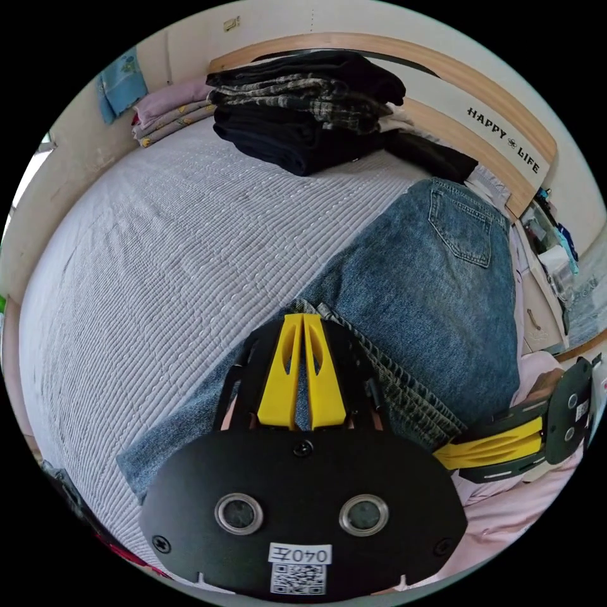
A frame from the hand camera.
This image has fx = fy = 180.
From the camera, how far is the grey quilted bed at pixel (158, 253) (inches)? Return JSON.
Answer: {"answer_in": 8.6}
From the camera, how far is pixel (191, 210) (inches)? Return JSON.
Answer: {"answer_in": 9.8}
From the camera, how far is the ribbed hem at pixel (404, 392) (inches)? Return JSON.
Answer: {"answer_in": 5.4}
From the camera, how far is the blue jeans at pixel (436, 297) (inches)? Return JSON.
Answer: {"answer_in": 7.1}
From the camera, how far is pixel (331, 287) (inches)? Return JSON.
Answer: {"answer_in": 7.0}
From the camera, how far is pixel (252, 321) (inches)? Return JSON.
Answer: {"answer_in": 7.2}
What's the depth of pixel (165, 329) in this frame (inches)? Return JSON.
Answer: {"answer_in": 6.9}
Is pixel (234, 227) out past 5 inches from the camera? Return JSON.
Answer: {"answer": true}
